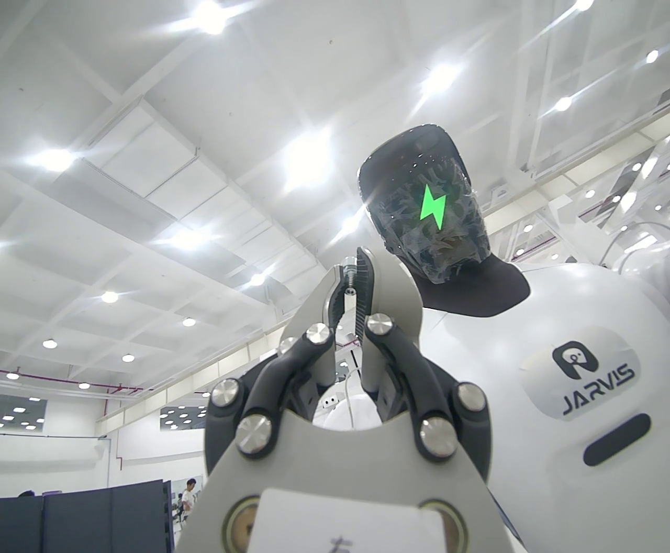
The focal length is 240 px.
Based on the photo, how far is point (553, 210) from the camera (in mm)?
3307

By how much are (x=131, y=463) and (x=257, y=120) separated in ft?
22.03

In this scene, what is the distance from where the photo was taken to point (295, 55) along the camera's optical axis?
2.05 m

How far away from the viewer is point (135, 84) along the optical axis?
1916 mm

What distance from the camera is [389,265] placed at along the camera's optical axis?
0.11 meters

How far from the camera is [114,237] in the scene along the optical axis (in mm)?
2602

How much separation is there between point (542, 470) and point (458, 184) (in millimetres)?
327

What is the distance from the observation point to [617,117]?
3178 mm

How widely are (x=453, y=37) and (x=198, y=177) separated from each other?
113.57 inches

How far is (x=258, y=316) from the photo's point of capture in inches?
172.89

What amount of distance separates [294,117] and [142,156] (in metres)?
1.51

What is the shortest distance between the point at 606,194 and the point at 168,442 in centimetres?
923.5

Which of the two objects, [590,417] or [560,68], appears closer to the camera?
[590,417]

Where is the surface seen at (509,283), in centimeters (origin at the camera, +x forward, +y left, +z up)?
(33.1, -21.9, -3.5)

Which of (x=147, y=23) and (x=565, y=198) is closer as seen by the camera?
(x=147, y=23)

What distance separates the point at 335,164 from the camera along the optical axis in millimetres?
2848

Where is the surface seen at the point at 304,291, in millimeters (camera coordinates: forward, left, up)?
(4213, 910, -598)

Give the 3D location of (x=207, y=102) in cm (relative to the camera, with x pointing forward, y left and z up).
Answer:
(214.7, 135.6, 143.7)

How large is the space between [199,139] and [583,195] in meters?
5.04

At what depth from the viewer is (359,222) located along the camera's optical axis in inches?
141.59

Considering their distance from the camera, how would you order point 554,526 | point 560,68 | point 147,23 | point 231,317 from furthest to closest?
1. point 231,317
2. point 560,68
3. point 147,23
4. point 554,526

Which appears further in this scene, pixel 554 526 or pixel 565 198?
pixel 565 198

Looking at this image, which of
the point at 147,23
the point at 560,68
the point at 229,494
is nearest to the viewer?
the point at 229,494
